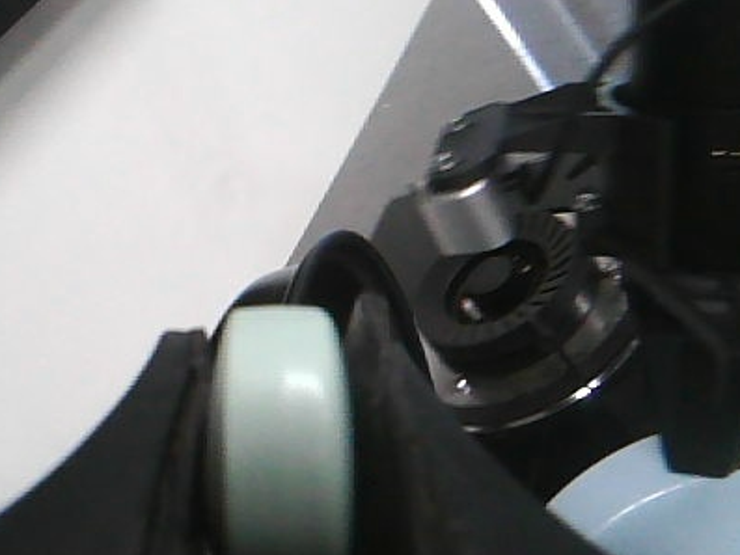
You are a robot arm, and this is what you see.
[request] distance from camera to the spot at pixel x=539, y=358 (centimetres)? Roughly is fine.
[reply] Depth: 51 cm.
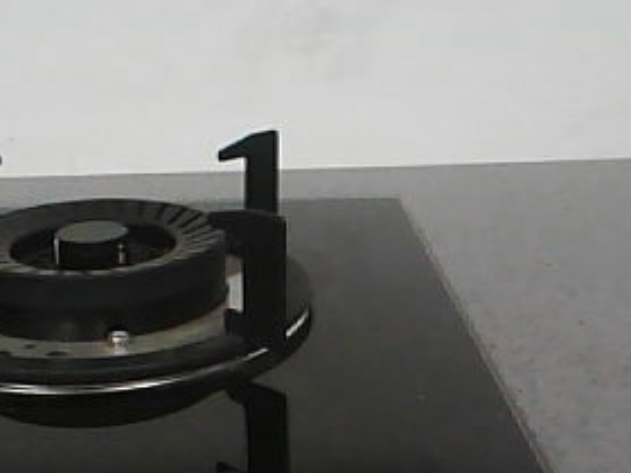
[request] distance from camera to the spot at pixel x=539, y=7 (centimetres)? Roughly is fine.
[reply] Depth: 72 cm.
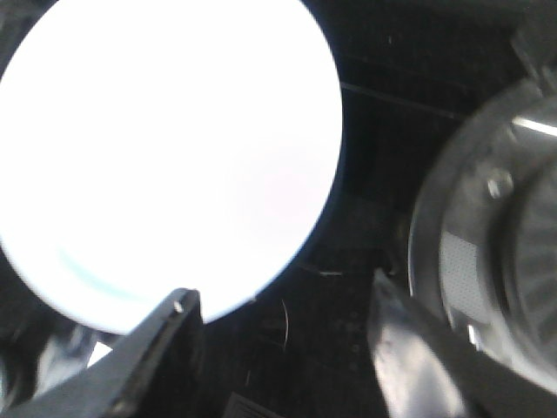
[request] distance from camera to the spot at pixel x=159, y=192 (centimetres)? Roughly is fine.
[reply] Depth: 23 cm.
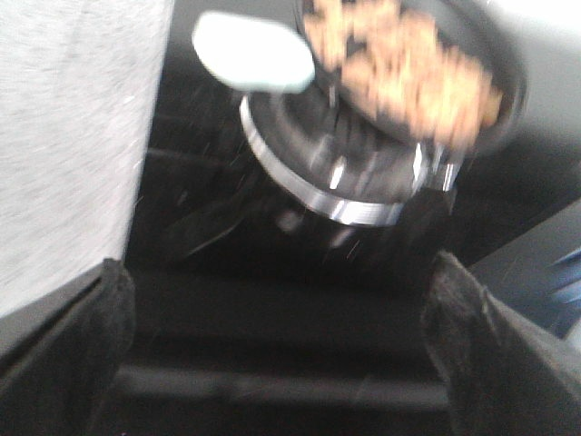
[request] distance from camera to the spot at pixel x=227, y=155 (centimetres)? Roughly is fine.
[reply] Depth: 31 cm.
